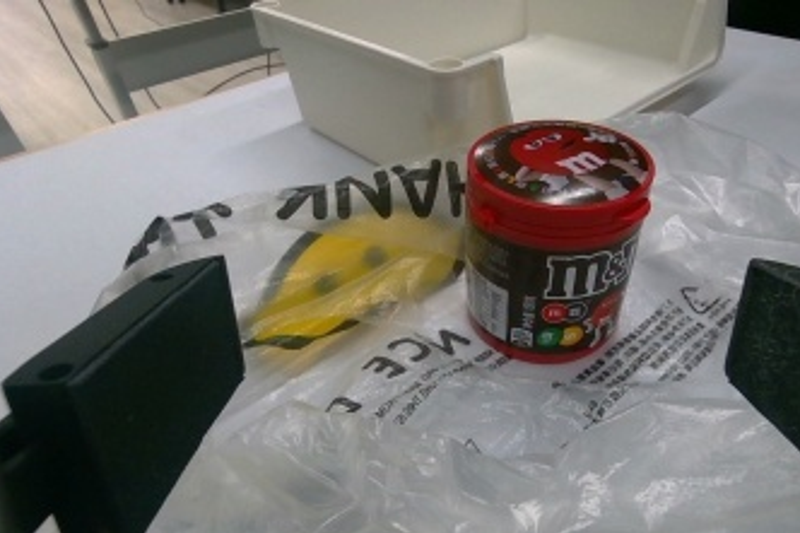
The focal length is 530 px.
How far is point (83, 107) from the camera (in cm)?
197.3
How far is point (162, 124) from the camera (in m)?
0.390
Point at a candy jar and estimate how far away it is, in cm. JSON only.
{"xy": [557, 239], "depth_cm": 16.8}
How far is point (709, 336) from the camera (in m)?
0.215
